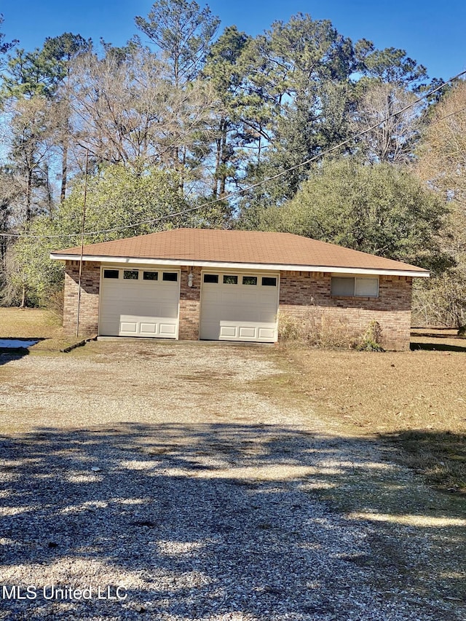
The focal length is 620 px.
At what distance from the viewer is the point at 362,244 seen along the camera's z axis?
87.2ft

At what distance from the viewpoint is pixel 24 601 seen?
9.83 feet

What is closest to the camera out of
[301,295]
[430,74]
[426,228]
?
[301,295]

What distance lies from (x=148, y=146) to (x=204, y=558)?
119 feet

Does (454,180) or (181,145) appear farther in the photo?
(181,145)

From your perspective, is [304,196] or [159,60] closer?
[304,196]

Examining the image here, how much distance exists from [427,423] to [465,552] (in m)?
4.18

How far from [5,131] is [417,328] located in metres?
26.9

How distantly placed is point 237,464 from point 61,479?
1.64 meters

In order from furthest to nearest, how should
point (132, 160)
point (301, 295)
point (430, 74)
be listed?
point (430, 74), point (132, 160), point (301, 295)

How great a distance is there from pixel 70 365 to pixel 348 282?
32.4 ft

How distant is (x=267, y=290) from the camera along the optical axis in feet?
64.2

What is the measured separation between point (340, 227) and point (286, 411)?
1894 cm

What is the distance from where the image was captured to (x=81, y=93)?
37.3 meters

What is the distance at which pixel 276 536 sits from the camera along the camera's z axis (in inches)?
158

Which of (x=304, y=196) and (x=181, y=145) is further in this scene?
(x=181, y=145)

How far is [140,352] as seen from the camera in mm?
16172

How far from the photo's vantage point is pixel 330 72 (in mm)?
48062

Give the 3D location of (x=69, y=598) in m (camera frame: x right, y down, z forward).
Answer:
(-0.80, 1.42, 3.05)

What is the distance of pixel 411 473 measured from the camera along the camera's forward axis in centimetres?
575

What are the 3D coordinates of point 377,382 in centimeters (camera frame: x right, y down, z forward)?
(266, 133, 1141)

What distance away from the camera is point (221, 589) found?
3.18 meters

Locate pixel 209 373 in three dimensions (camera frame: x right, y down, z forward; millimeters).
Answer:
(-486, 1285, 12727)
